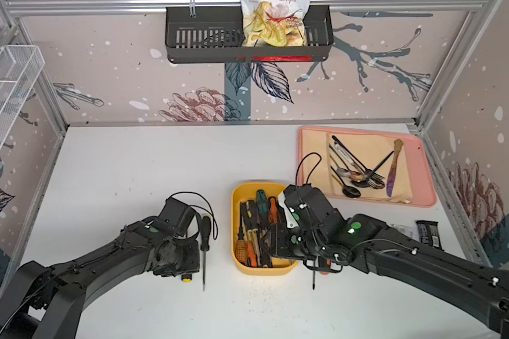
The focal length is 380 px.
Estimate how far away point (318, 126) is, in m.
1.221
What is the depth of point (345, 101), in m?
1.237
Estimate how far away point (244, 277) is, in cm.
89.3
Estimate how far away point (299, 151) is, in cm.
114.5
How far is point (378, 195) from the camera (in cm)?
104.6
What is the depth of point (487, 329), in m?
0.458
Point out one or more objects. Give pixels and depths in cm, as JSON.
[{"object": "yellow storage box", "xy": [256, 206], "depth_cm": 99.6}, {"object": "black long screwdriver", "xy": [205, 232], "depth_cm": 94.9}, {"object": "orange black large screwdriver", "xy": [327, 274], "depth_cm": 89.3}, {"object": "black spoon", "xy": [349, 191], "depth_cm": 103.7}, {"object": "wooden handled knife", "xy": [398, 143], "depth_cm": 116.5}, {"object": "pink tray", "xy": [373, 166], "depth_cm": 111.2}]
